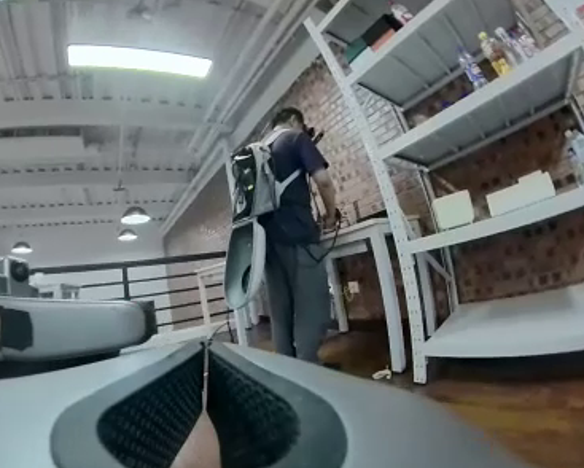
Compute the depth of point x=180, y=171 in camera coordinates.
~3971 mm

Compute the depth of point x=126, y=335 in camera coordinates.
~94 mm

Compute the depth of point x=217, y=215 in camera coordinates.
~3537 mm

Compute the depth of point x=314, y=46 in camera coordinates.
~1906 mm

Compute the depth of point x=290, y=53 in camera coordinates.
~2131 mm

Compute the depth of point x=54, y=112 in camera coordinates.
~1587 mm

